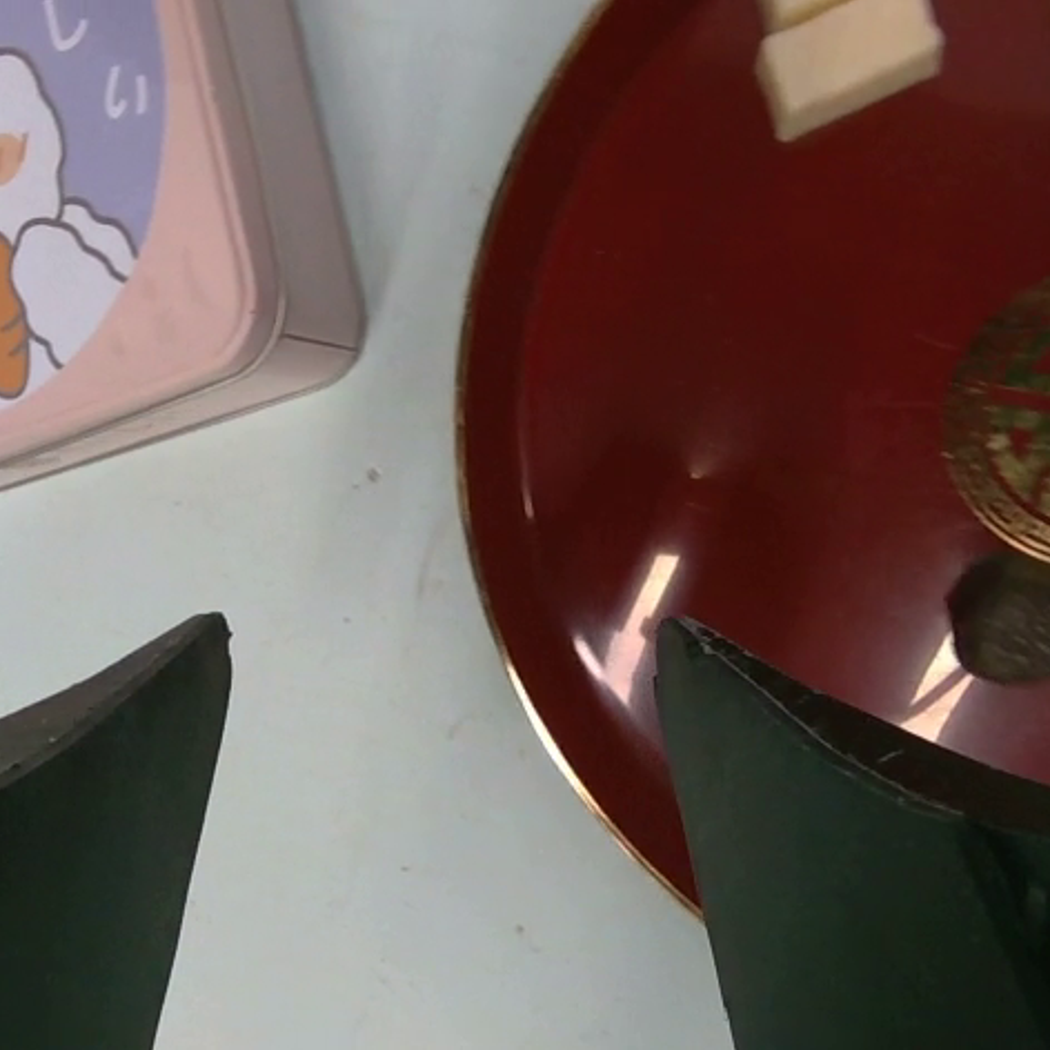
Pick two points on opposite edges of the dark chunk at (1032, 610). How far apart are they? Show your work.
Physical size ≈ 2.8 cm
Edges: (1024, 557), (1044, 680)
Apparent size = √((1044 - 1024)² + (680 - 557)²) = 125 px
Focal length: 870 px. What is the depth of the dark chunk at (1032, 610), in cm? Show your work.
Distance from the camera = focal length · physical size / apparent size = 870 · 2.8 / 125 = 19.5 cm
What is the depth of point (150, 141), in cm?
21.2
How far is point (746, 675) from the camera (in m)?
0.113
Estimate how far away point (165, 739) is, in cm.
11.6
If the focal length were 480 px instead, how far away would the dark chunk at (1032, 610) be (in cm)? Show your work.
Distance from the camera = focal length · physical size / apparent size = 480 · 2.8 / 125 = 10.8 cm
